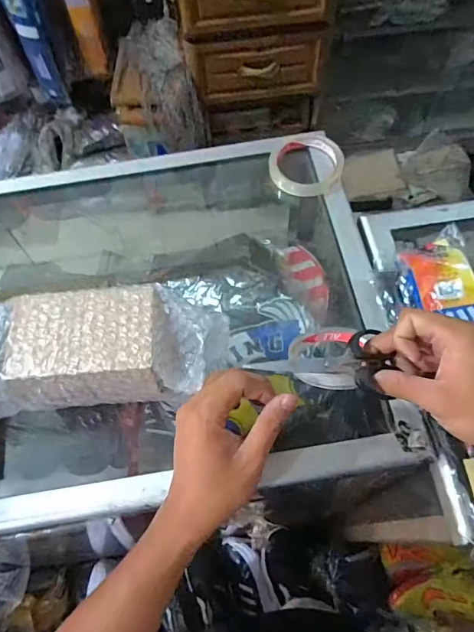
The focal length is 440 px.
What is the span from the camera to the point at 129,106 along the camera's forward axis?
144.6 cm

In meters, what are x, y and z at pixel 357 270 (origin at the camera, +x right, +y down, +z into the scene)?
(0.133, -0.049, 0.494)

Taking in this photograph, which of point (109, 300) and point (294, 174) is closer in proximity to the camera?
point (109, 300)

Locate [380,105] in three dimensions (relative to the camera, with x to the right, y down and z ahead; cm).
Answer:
(56.2, -81.8, 180.1)

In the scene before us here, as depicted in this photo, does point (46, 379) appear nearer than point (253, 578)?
Yes

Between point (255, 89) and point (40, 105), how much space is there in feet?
2.927

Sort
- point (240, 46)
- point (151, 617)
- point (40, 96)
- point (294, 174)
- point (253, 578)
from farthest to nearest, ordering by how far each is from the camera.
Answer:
point (40, 96)
point (240, 46)
point (253, 578)
point (294, 174)
point (151, 617)

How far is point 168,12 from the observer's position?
5.123ft

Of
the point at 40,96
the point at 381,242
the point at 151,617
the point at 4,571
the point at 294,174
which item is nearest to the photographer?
the point at 151,617

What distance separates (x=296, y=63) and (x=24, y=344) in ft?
4.472

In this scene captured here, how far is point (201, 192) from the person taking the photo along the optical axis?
2174 millimetres

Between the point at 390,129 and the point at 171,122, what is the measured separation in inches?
35.90

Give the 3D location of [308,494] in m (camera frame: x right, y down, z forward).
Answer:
(0.161, 0.407, 0.975)

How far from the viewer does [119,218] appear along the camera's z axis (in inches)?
88.21

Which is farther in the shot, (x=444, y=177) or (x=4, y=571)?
(x=444, y=177)

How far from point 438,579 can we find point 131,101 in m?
1.540

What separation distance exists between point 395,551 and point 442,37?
67.84 inches

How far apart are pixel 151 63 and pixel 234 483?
4.825ft

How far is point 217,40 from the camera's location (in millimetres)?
1353

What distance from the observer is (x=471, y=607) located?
0.872 m

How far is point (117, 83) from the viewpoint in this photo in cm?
152.7

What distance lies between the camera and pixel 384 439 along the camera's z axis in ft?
1.351

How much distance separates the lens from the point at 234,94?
150.6 cm
